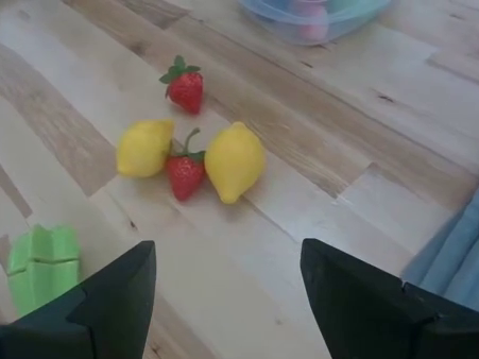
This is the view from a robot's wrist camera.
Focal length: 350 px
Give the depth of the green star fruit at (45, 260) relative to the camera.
Depth: 23.1 centimeters.
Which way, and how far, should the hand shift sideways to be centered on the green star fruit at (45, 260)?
Close to 11.2 centimeters left.
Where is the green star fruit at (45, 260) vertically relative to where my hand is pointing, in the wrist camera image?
Target offset 6.8 centimeters down.
